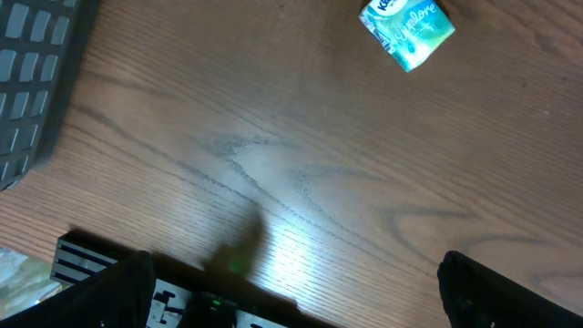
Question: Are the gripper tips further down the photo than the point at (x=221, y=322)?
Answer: no

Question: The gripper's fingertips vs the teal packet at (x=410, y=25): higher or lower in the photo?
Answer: lower

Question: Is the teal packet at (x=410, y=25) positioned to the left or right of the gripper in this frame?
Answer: right

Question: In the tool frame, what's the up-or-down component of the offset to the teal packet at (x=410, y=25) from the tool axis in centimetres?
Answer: up by 6.8

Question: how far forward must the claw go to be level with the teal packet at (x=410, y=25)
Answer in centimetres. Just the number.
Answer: 22.6

